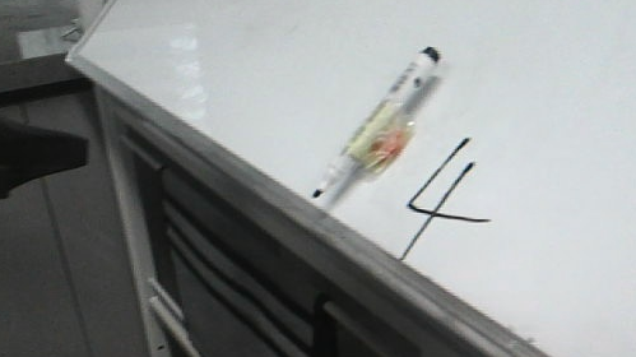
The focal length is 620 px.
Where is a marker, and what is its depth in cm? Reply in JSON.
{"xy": [417, 73], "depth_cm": 43.1}
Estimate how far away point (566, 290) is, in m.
0.331
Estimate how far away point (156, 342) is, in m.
1.264
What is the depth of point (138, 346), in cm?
126.5
